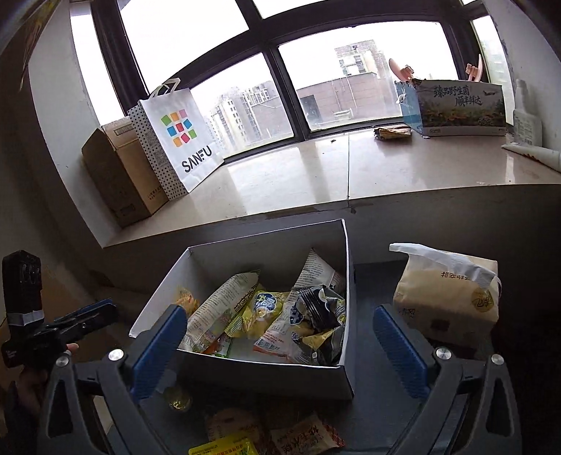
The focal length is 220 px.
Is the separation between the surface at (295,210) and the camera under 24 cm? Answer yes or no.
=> no
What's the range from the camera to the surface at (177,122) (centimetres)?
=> 73.6 cm
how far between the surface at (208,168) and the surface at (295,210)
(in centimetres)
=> 64.6 cm
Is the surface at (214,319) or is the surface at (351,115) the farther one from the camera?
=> the surface at (351,115)
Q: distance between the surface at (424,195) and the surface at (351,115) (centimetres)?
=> 60.9 cm
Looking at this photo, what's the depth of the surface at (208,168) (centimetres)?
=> 87.7 cm
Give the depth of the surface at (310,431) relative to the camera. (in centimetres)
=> 16.4 cm
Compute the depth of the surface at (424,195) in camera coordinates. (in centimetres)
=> 27.8 cm
